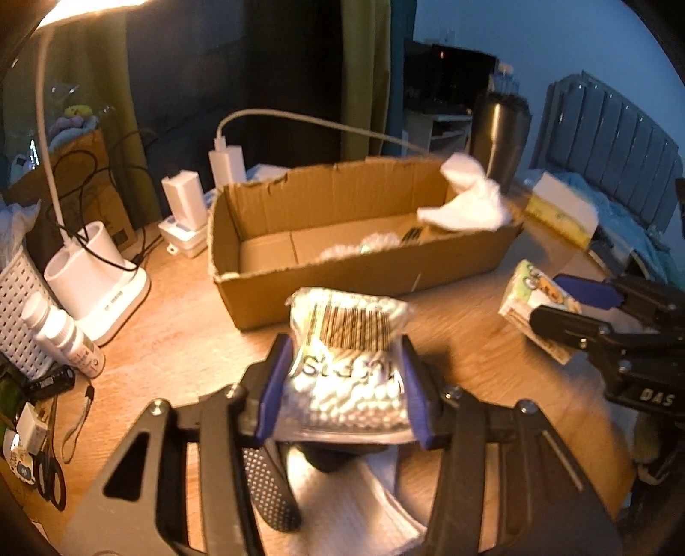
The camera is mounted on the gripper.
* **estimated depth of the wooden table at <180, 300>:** 21.2 cm
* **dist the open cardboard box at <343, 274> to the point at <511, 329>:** 15.6 cm
